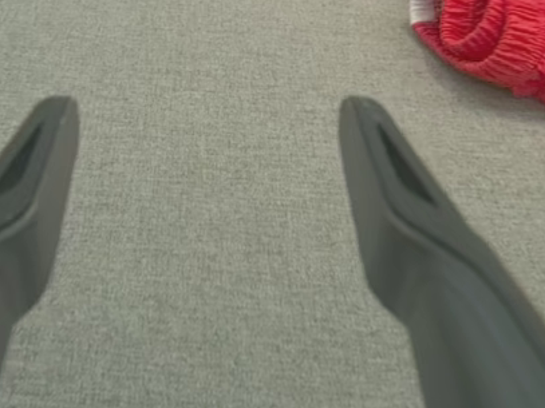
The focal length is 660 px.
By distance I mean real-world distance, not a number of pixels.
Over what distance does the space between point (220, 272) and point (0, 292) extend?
0.15 meters

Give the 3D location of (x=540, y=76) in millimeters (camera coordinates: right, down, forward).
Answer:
(108, -52, 272)

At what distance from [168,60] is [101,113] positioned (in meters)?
0.04

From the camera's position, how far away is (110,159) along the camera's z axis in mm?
241

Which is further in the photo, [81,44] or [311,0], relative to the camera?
[311,0]

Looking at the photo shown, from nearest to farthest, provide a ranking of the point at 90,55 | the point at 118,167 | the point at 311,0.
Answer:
the point at 118,167 → the point at 90,55 → the point at 311,0

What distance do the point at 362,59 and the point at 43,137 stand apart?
0.23 metres

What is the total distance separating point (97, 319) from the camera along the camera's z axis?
20.5cm

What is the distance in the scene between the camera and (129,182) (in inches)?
9.28

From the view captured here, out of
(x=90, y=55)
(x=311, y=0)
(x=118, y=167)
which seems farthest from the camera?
(x=311, y=0)

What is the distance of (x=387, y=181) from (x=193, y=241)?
0.14 m

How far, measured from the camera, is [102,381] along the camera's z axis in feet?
0.64

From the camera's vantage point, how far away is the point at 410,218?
0.08 metres

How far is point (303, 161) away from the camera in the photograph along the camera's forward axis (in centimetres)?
25.4

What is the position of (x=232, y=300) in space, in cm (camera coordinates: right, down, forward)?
(-1.3, 3.0, 21.6)

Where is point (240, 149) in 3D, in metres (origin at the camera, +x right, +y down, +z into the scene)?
(-0.012, -0.021, 0.253)

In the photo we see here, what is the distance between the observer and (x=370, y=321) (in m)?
0.22

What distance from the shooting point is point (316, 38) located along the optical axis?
0.31 m

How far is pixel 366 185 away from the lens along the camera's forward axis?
9.5 cm

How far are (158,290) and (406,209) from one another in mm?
141

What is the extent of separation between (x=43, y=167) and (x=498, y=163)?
0.22 meters
